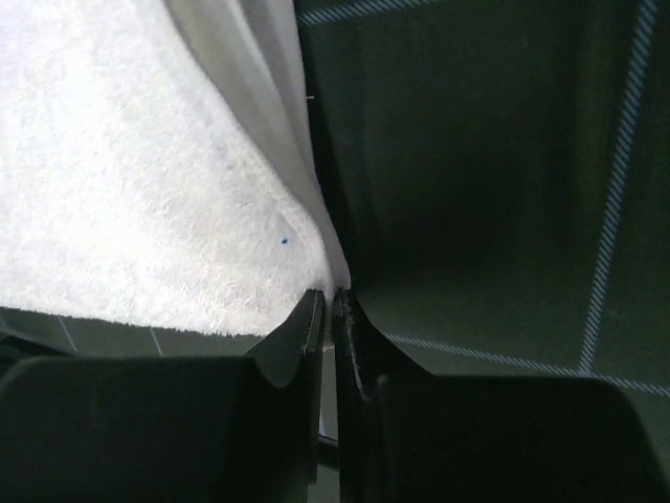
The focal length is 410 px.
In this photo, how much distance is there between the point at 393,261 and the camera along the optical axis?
139mm

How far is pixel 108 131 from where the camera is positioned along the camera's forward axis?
160 millimetres

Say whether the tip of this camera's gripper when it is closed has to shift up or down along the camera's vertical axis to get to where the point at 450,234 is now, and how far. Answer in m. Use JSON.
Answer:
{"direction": "up", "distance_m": 0.023}

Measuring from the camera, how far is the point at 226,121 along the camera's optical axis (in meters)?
0.136

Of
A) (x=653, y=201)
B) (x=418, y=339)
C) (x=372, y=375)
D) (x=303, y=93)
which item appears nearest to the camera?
(x=372, y=375)

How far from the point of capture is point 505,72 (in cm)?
9.9

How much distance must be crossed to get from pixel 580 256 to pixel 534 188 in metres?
0.023

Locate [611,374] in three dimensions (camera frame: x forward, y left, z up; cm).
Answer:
(12.1, -8.2, -3.7)

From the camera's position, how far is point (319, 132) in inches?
5.14

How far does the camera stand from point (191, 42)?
128mm

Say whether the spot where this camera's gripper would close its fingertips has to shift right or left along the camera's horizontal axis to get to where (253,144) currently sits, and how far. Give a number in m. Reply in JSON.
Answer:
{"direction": "left", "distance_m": 0.025}

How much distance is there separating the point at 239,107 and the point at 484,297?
3.93 inches

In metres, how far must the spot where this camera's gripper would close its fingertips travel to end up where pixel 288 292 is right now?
0.018

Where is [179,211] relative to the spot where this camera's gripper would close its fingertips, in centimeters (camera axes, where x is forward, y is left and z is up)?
(1.3, 6.0, 3.4)

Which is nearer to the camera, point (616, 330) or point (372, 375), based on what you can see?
point (372, 375)

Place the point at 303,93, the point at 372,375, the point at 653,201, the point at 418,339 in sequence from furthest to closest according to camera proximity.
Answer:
the point at 418,339
the point at 303,93
the point at 653,201
the point at 372,375

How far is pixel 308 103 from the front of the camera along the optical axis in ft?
0.420

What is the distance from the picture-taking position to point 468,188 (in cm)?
11.6

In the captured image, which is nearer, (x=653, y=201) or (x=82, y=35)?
(x=653, y=201)

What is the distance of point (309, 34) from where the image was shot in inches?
4.63

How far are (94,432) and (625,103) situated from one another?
0.113 metres

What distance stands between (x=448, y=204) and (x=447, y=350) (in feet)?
0.179

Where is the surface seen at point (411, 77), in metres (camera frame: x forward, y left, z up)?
(0.110, -0.020, 0.047)

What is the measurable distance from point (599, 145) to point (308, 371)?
0.284 feet

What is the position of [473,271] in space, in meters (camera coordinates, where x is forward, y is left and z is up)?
(0.127, -0.042, -0.006)

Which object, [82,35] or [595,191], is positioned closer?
[595,191]

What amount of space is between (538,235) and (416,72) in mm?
55
